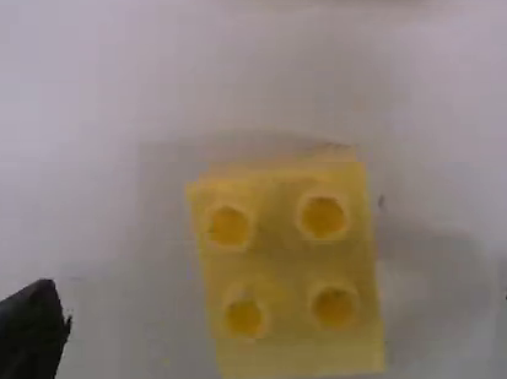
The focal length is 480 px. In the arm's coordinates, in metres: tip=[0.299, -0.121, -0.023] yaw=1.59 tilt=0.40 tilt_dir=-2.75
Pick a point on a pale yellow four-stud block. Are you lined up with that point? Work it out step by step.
Pale yellow four-stud block: pixel (286, 258)
Where the gripper would land: (288, 301)
Offset right in the picture ≈ 0.001 m
Offset up in the picture ≈ 0.012 m
Picture right, in the arm's axes = (cos(yaw), sin(yaw)) = (cos(1.59), sin(1.59)) = (-0.019, 1.000)
Picture up, in the arm's axes = (-sin(yaw), cos(yaw)) = (-1.000, -0.019)
Move = offset right * picture right + offset up * picture up = 0.001 * (-0.019, 1.000) + 0.012 * (-1.000, -0.019) = (-0.012, 0.001) m
Target = tip + move = (0.299, -0.121) + (-0.012, 0.001) = (0.287, -0.120) m
Distance to move = sqrt((-0.012)^2 + 0.001^2) = 0.012 m
Lined up (within 0.02 m)? 0.012 < 0.02, so yes
